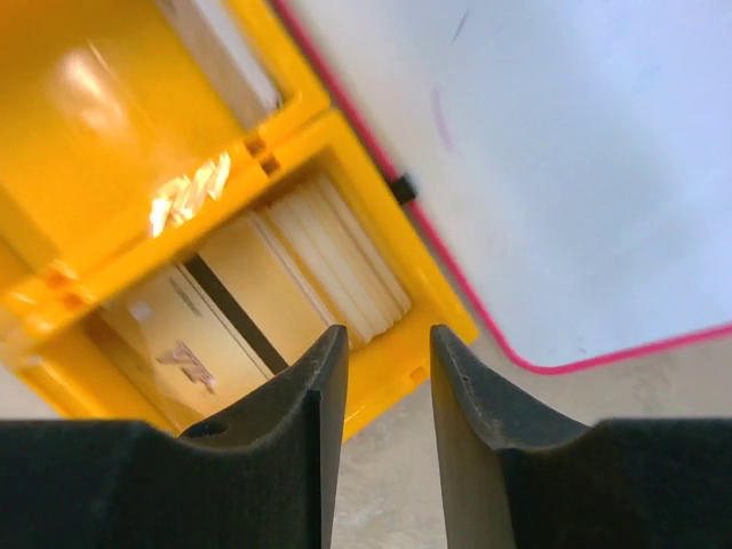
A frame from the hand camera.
Input: Point column 70, row 500: less than 5 centimetres from camera? Return a boolean.
Output: True
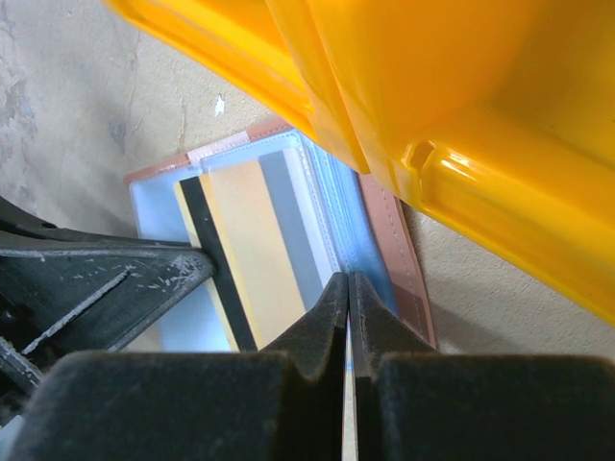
Input: Point column 605, row 137: less than 6 centimetres from camera? Return a boolean.
Output: False
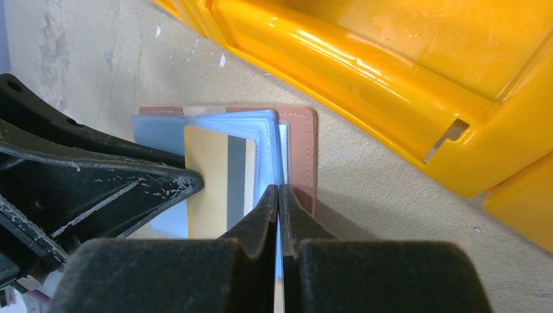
Input: Point column 55, row 137: less than 27 centimetres from camera? Return a boolean.
Output: True
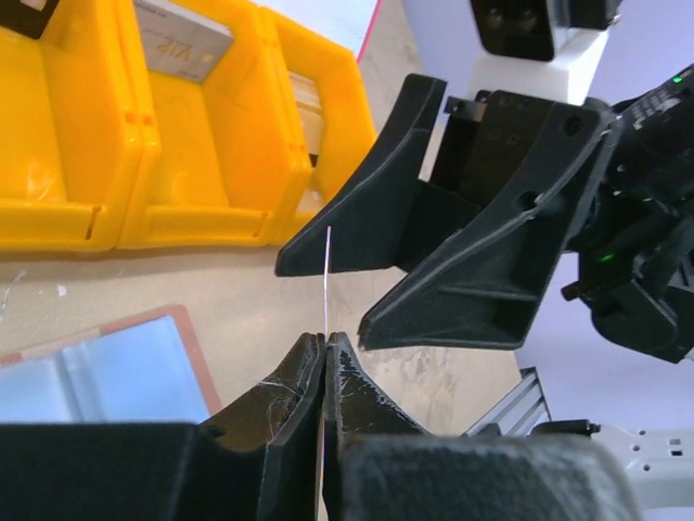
Input: Point column 601, row 239: less than 19 centimetres from camera? Return a boolean.
Output: False
